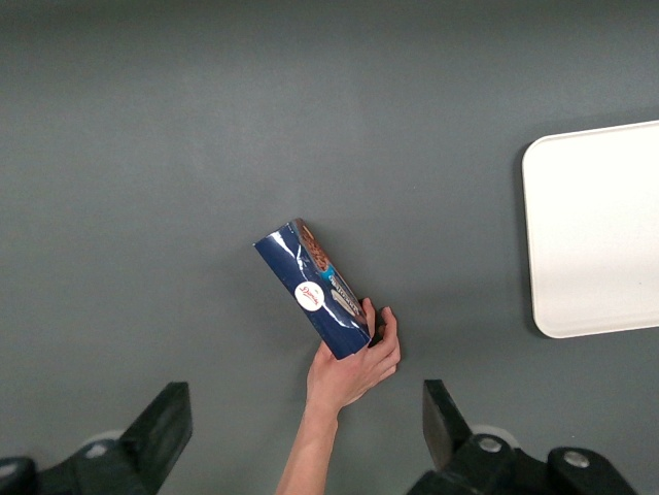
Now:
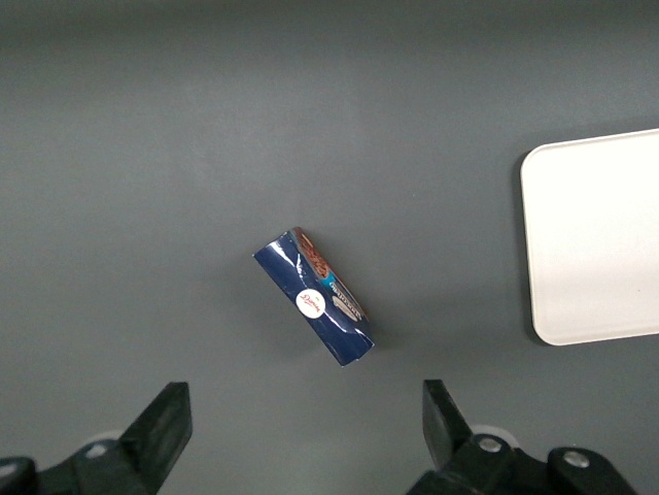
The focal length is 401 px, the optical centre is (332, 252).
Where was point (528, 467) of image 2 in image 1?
on the gripper
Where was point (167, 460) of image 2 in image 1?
on the gripper
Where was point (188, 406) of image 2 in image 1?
on the gripper
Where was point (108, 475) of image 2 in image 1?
on the gripper
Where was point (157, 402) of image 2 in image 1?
on the gripper
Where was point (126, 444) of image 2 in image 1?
on the gripper
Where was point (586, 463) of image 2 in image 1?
on the gripper
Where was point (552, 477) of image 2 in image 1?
on the gripper
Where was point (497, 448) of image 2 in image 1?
on the gripper
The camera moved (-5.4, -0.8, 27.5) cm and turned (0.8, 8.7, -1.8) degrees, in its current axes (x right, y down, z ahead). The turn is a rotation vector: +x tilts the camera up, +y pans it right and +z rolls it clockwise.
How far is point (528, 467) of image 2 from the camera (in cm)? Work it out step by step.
Match in image 1: it moves with the camera, so can't triangulate
Depth by eye ≈ 10.0 cm
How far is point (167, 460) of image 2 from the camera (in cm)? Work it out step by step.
Match in image 1: it moves with the camera, so can't triangulate
Depth by eye ≈ 13.0 cm
